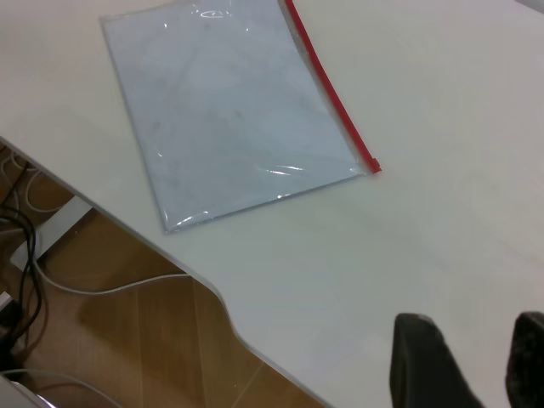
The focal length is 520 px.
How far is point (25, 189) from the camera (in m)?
1.560
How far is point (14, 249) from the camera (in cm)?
146.4
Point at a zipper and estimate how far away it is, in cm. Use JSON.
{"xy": [331, 94], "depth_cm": 61.0}
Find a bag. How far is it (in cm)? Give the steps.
Pixel: (230, 111)
Edge pixels: (132, 126), (324, 70)
Span in pixels = sqrt((324 - 132)**2 + (126 - 70)**2) = 200 px
Real span ~ 23.6 cm
Distance from the camera = focal length * real span / span in pixels = 520 * 23.6 / 200 = 61.4 cm
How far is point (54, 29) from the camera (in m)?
0.644
